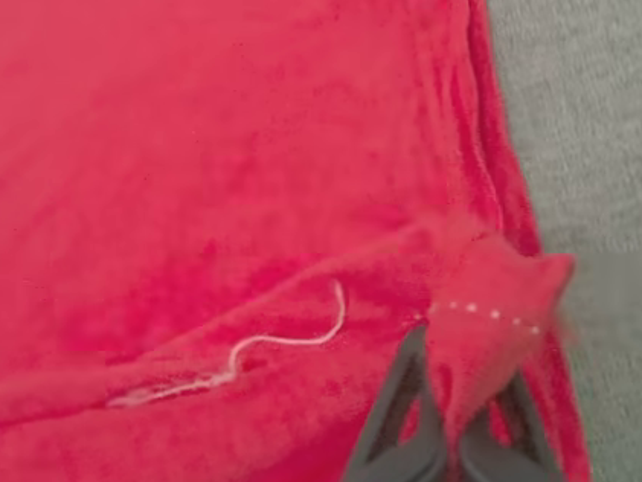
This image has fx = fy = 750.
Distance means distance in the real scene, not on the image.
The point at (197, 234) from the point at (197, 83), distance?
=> approx. 52 mm
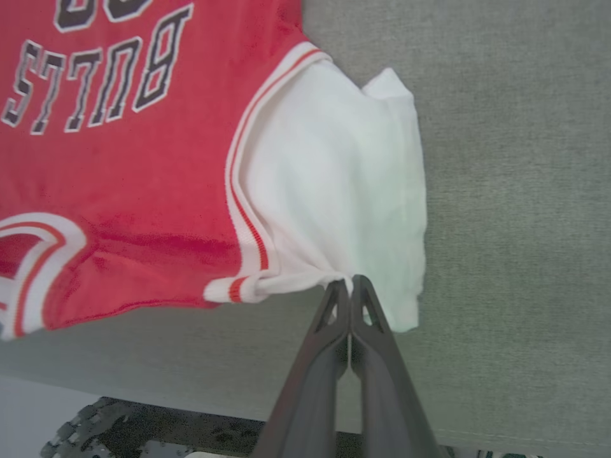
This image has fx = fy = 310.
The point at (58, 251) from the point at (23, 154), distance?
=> approx. 95 mm
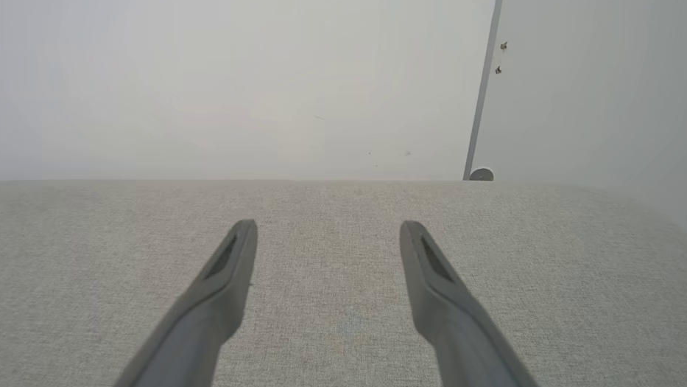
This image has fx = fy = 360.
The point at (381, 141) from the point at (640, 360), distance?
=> approx. 463 mm
